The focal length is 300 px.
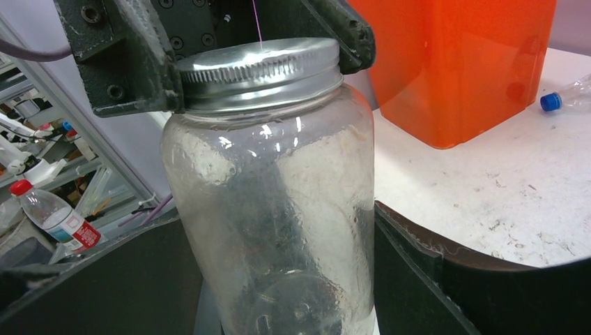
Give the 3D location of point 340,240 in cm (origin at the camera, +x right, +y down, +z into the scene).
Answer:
(1.5, 2.3, 9.4)

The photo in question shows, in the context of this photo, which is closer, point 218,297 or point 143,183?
point 218,297

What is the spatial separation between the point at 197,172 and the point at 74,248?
745 millimetres

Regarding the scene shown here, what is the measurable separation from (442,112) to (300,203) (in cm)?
51.5

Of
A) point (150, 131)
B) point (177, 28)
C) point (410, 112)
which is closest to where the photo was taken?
point (177, 28)

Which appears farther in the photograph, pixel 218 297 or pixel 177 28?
pixel 177 28

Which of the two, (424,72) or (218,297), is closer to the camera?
(218,297)

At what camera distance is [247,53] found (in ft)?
0.242

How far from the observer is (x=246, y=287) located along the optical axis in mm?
93

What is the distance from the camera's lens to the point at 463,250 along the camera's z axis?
0.085 metres

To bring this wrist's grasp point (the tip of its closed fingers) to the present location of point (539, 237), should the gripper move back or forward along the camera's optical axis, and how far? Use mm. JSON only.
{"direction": "forward", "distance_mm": 240}

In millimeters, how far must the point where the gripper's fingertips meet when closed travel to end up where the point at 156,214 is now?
702

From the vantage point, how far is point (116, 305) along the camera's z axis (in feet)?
0.213

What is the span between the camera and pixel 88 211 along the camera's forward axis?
892mm

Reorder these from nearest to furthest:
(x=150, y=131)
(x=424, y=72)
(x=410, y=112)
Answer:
(x=424, y=72)
(x=410, y=112)
(x=150, y=131)

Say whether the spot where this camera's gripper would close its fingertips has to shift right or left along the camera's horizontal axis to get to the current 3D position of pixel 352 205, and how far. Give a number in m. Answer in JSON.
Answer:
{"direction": "right", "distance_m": 0.021}

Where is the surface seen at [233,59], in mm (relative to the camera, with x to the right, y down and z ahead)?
(-14, -26, 72)

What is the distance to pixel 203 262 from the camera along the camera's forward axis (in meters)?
0.098

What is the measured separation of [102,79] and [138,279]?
7.7 centimetres

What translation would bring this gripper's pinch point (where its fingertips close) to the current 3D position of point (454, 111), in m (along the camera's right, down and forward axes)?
(0.280, -0.114, 0.368)

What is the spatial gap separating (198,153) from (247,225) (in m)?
0.024

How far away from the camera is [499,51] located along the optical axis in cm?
48.0

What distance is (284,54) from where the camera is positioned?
71mm

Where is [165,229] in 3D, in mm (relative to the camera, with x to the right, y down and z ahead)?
(-43, 21, 102)

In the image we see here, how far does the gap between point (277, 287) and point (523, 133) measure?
0.616 meters

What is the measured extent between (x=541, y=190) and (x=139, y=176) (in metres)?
0.787

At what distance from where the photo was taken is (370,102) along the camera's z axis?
2.592 ft
